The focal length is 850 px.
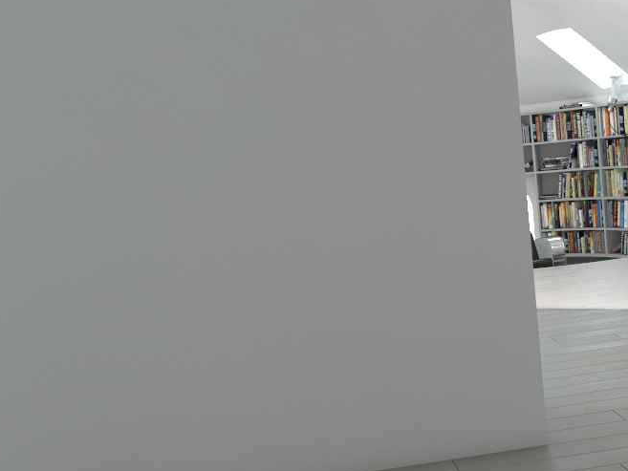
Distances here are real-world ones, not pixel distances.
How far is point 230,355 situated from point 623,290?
357 centimetres

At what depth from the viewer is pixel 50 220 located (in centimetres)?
289

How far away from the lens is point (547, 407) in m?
3.46

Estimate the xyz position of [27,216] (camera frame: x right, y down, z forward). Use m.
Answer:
(-0.94, -0.06, 2.89)

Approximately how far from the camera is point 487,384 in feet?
9.92

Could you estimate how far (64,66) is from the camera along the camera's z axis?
2.85 meters

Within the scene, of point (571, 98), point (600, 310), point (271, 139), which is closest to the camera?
point (271, 139)

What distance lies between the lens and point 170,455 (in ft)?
9.80

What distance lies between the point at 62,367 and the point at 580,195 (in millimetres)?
8932

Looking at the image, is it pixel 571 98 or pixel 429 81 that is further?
pixel 571 98

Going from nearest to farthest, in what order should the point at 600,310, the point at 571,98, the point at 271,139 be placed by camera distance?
the point at 271,139 → the point at 600,310 → the point at 571,98

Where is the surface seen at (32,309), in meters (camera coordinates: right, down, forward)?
(-0.94, 0.25, 2.92)

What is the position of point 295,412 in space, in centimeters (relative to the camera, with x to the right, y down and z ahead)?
(-6, 62, 300)

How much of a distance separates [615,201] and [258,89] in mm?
8376

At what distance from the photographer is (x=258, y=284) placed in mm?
2948

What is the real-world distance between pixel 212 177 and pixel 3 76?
73 cm

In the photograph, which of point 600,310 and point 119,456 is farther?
point 600,310

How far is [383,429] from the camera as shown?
119 inches

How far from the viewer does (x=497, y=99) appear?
293 cm

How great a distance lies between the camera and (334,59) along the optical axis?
289 centimetres

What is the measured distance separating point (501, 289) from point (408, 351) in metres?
0.40

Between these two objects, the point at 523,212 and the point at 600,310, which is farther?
the point at 600,310

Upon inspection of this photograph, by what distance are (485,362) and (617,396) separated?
85 centimetres
